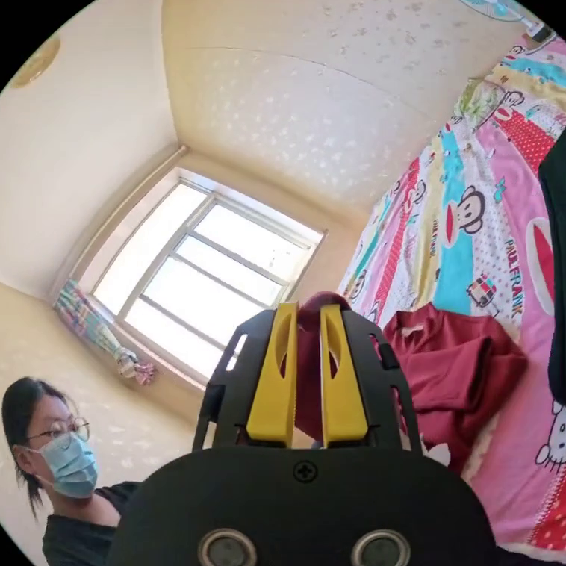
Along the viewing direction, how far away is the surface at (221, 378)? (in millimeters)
75 mm
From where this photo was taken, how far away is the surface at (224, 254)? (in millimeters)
2243 mm
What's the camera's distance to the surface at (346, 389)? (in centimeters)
6.6 cm
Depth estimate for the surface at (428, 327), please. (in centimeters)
32.8 cm
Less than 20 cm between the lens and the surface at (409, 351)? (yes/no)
no
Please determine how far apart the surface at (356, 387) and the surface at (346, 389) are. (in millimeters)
4 mm
